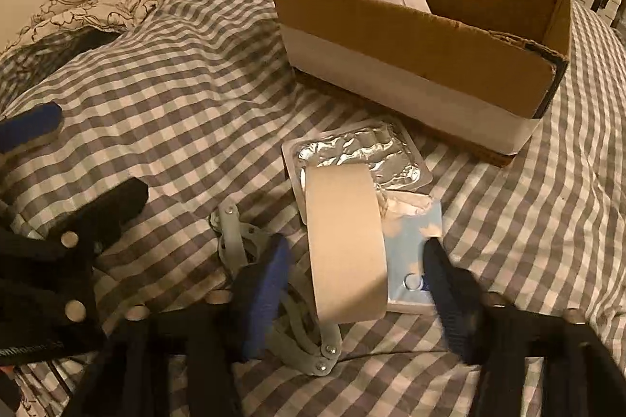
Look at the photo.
(1) How far away does the silver foil blister pack near (381, 144) sit from the point where this was shot?
Solution: About 0.219 meters.
(2) Check whether the width of the beige tape roll near (347, 250) is under 0.01 meters.
Solution: No.
(3) Report the depth value at the cardboard box near (477, 69).
Solution: About 0.155 meters.
